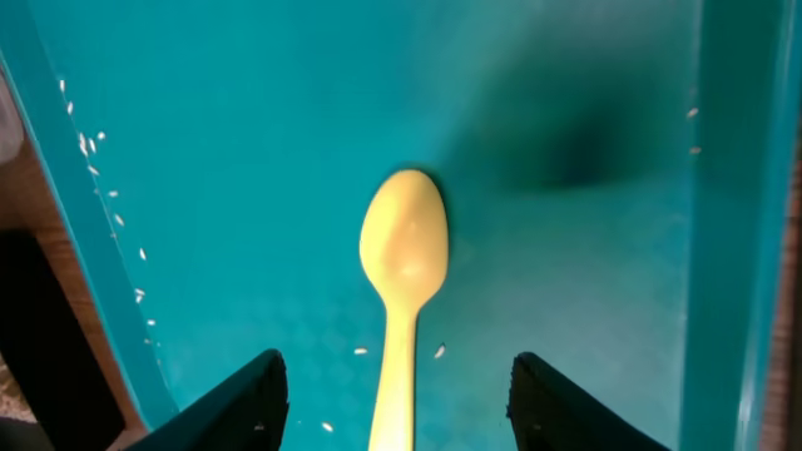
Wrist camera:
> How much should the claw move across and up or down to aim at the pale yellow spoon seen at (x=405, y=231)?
Right: 0.3 centimetres and up: 0.9 centimetres.
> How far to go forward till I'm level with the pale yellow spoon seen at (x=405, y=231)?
5.8 centimetres.
